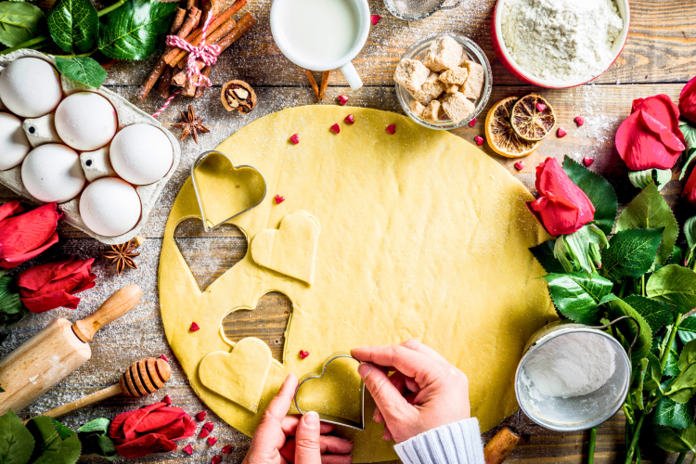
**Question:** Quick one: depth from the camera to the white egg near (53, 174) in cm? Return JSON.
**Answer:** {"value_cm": 34.6}

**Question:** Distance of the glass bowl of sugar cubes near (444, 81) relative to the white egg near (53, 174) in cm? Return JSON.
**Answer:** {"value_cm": 28.3}

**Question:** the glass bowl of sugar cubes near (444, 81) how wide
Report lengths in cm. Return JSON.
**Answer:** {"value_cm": 7.4}

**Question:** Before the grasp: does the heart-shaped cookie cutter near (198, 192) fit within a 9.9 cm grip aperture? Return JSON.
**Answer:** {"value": true}

